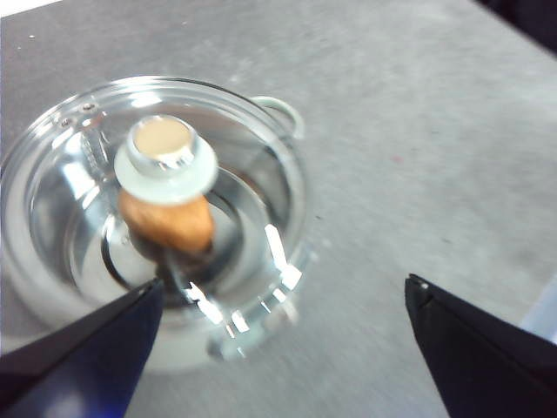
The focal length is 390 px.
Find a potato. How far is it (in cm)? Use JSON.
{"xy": [166, 222], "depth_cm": 34.2}
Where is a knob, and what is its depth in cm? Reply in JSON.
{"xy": [164, 158], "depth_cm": 26.4}
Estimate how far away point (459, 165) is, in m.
0.568
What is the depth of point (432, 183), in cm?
54.3
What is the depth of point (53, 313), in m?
0.266
